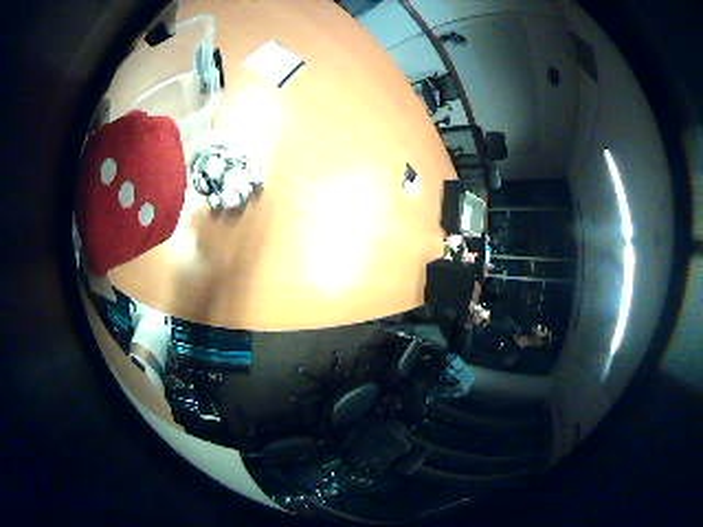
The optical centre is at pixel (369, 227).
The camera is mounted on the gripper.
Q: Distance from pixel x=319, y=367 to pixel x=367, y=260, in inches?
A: 59.1in
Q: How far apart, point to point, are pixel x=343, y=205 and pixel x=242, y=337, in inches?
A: 19.9in
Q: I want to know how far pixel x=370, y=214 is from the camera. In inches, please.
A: 24.8in
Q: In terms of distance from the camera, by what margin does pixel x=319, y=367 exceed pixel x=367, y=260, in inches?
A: 23.5in
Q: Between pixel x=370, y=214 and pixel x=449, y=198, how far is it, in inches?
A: 33.8in
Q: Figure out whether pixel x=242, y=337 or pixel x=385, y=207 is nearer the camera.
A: Pixel x=242, y=337
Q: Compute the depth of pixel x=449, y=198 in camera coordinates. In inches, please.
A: 47.3in
